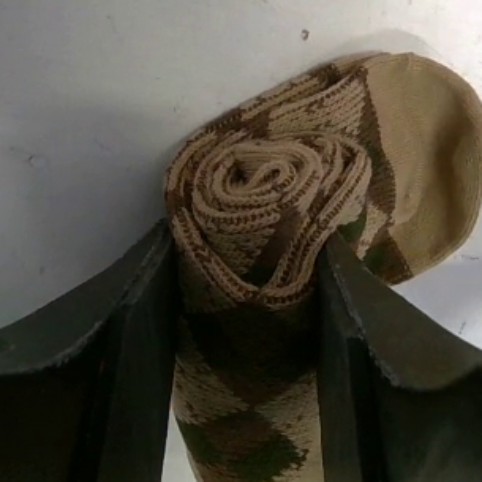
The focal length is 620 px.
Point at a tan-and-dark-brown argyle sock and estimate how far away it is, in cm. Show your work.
Location: (369, 149)
Endpoints: (189, 456), (392, 54)
Apparent size = sqrt((392 - 189)**2 + (456 - 54)**2) = 450 px
Physical size ~ 11.6 cm
Distance from the camera = focal length * physical size / apparent size = 620 * 11.6 / 450 = 16.0 cm
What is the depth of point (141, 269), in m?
0.108
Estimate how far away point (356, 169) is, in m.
0.150
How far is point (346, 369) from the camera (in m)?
0.083
